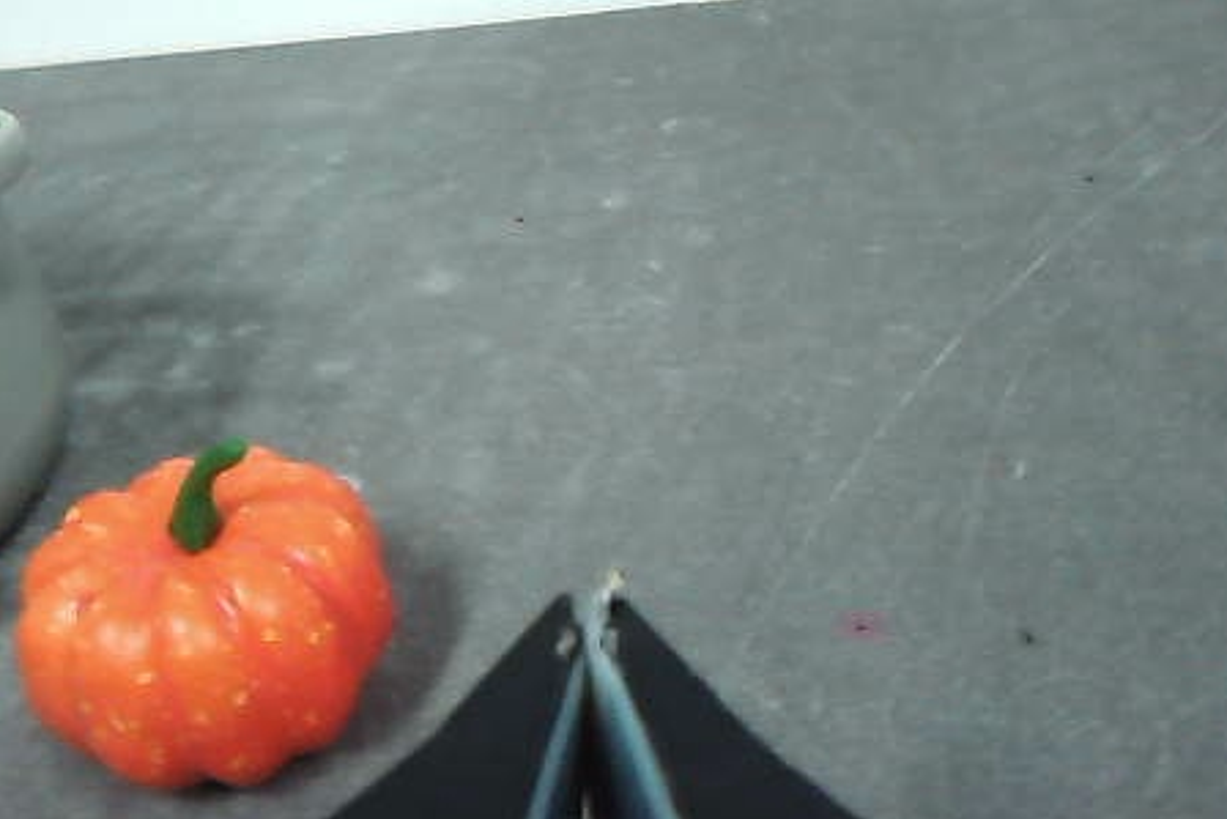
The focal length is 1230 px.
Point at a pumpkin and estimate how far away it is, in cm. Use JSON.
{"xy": [212, 612], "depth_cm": 25.8}
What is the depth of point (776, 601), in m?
0.30
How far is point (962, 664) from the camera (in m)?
0.28
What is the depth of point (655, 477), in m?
0.35
